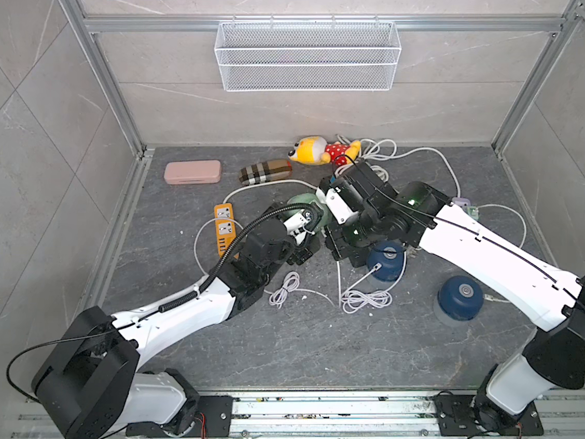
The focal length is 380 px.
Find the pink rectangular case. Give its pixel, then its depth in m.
(175, 171), 1.148 m
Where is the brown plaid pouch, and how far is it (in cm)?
(273, 169), 112.5 cm
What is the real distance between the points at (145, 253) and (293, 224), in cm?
48.5
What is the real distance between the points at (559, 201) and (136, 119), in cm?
124.8
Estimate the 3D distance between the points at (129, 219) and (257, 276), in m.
0.600
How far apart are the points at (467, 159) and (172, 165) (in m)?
0.926
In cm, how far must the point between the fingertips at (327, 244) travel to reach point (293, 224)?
8.5
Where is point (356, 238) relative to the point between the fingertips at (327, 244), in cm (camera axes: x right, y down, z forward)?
4.1, -3.1, -12.5
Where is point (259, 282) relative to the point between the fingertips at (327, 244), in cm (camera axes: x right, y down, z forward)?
-12.4, 4.5, -11.7
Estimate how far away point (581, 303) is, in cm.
42.2
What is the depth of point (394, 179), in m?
1.153
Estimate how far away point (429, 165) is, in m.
1.192
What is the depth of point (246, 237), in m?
0.622
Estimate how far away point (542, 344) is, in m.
0.449
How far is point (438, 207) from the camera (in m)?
0.515
